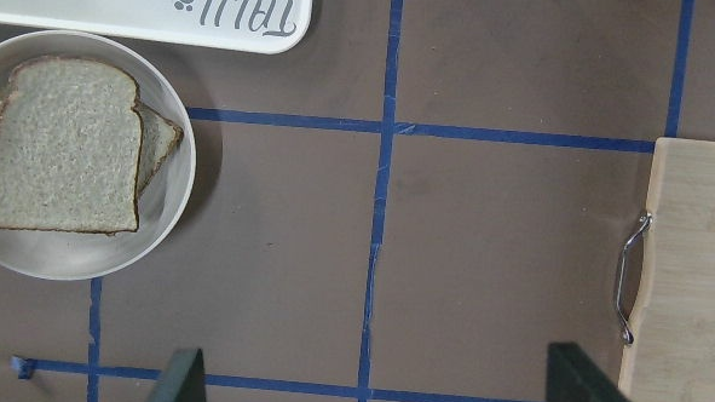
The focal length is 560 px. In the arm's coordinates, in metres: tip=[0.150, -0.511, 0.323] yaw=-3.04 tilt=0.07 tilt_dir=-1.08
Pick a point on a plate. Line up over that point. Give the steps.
Plate: pixel (169, 204)
Where the gripper would land: (356, 205)
Error right in the image ≈ -0.157 m
Error up in the image ≈ 0.005 m
Image right, in the arm's axes = (cos(yaw), sin(yaw)) = (cos(-3.04), sin(-3.04)) = (-0.995, -0.101)
Image up, in the arm's axes = (-sin(yaw), cos(yaw)) = (0.101, -0.995)
Move = error right × image right + error up × image up = -0.157 × (-0.995, -0.101) + 0.005 × (0.101, -0.995) = (0.157, 0.011) m
New position = tip + move = (0.150, -0.511) + (0.157, 0.011) = (0.307, -0.500) m
Distance to move = √(0.157² + 0.011²) = 0.157 m
Lined up before moving (within 0.02 m)? 0.157 ≥ 0.02, so no
